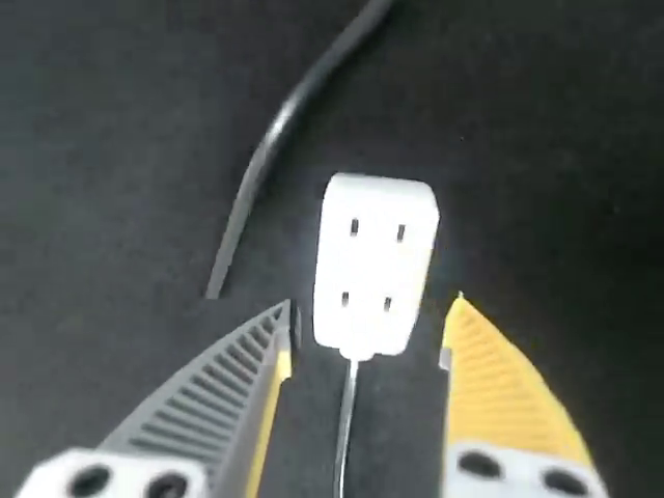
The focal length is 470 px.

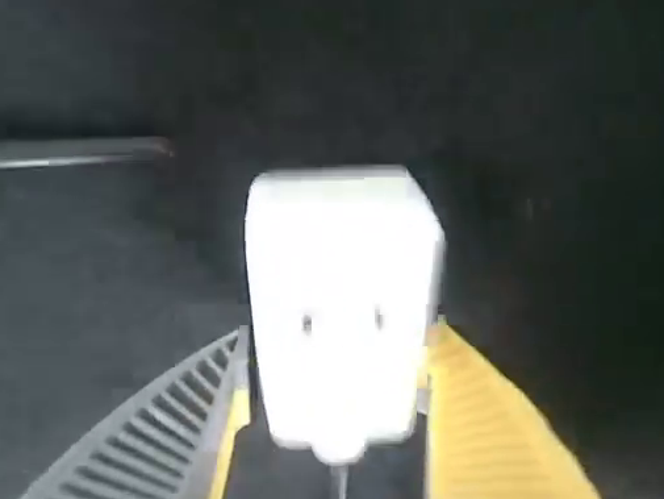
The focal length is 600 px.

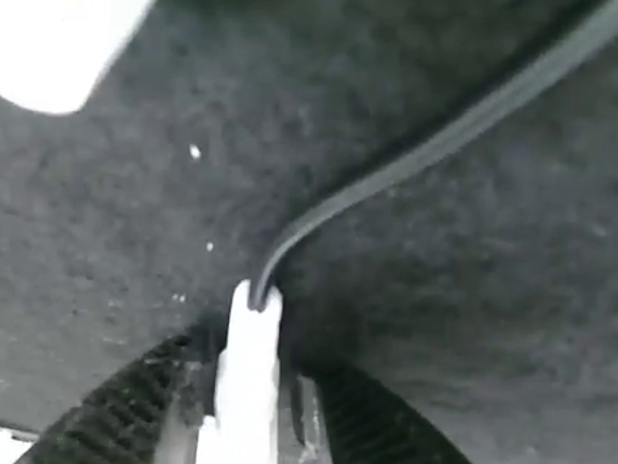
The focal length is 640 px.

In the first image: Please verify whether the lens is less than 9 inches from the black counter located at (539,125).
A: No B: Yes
B
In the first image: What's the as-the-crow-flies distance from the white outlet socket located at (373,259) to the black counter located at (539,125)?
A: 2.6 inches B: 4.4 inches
A
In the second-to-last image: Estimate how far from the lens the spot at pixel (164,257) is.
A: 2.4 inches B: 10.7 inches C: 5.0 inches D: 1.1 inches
C
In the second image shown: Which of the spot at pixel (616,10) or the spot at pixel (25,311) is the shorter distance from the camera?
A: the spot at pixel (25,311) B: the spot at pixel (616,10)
B
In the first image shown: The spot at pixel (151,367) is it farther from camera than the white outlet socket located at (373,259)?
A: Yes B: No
A
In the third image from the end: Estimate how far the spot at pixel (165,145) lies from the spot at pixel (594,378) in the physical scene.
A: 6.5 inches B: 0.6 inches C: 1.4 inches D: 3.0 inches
A
